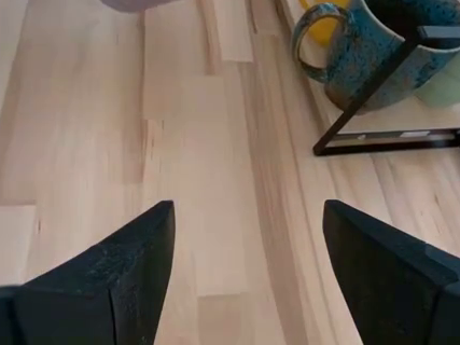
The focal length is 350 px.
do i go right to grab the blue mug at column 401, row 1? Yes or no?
yes

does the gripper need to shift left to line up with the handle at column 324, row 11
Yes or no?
no

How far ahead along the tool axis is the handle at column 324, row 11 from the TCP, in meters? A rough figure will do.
About 0.21m along the axis.

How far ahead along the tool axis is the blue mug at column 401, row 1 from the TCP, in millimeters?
255mm along the approach axis.

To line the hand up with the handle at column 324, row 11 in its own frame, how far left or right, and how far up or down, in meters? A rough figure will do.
Aligning the claw with the handle at column 324, row 11 in the gripper frame takes 0.07m to the right and 0.06m up.

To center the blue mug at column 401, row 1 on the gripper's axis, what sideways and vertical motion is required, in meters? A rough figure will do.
The gripper should go 0.16m to the right and 0.07m up.

